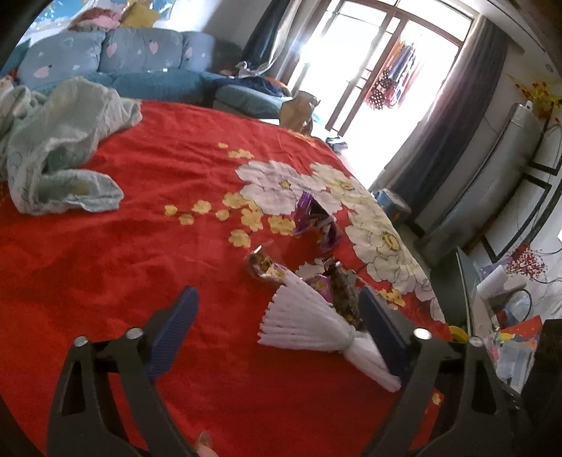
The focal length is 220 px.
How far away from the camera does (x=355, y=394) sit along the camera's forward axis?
0.430 feet

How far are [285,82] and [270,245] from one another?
2769 mm

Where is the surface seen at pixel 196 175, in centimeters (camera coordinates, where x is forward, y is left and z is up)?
(24.8, 10.3, 6.8)

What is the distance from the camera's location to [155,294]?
13.2 centimetres

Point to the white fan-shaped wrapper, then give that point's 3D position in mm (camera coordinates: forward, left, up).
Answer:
(306, 327), at (144, -19, -69)

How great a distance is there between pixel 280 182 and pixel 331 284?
186 millimetres

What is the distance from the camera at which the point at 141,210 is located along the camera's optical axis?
17.7cm

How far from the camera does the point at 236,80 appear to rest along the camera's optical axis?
1742 mm

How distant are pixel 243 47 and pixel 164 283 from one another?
3160 millimetres

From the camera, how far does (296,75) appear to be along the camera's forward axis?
2171mm

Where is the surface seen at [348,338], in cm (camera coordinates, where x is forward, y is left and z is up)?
(15.0, -5.4, -8.5)

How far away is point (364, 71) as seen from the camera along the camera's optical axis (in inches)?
70.03

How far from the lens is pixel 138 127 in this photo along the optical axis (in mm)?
281

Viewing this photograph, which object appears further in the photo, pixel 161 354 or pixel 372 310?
pixel 372 310

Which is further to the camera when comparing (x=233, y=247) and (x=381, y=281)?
(x=381, y=281)

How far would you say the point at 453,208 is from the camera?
1.41 metres

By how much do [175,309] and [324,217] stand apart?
0.18 meters

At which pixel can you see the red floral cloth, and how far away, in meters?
(105,264), 0.126 meters

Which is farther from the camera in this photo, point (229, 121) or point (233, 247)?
point (229, 121)
